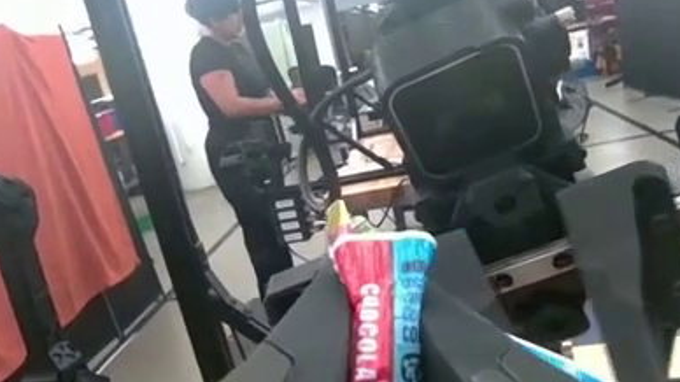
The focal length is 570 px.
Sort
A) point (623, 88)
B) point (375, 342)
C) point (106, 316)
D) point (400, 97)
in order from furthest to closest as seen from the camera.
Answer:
1. point (623, 88)
2. point (106, 316)
3. point (400, 97)
4. point (375, 342)

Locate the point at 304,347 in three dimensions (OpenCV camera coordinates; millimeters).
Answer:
(-5, 20, 70)

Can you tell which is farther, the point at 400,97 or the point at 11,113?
the point at 11,113

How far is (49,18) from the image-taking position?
12.637ft

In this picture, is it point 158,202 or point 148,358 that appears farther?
point 148,358

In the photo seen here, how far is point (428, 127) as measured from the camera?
0.20 metres

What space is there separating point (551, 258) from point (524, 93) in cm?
5.8

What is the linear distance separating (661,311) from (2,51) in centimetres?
349.9

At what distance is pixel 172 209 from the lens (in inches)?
26.42

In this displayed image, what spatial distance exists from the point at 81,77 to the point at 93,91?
23.5 centimetres

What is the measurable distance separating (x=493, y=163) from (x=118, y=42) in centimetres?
54.2

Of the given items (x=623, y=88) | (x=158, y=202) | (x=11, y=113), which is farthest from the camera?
(x=623, y=88)

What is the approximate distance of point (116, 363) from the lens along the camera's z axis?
3236 mm

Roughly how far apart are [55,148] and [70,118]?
0.945 ft

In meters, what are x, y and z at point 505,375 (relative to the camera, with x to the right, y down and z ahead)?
(0.019, 0.022, 0.065)

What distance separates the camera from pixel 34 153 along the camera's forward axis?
9.960 ft

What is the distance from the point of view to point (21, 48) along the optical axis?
123.63 inches

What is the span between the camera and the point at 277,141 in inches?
93.87

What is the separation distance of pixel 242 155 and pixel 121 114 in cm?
157.4

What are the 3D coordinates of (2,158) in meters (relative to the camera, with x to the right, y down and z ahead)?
(-1.732, -0.166, 2.793)

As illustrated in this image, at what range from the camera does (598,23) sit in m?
4.83

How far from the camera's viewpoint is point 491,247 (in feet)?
0.68

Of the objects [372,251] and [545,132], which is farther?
[545,132]
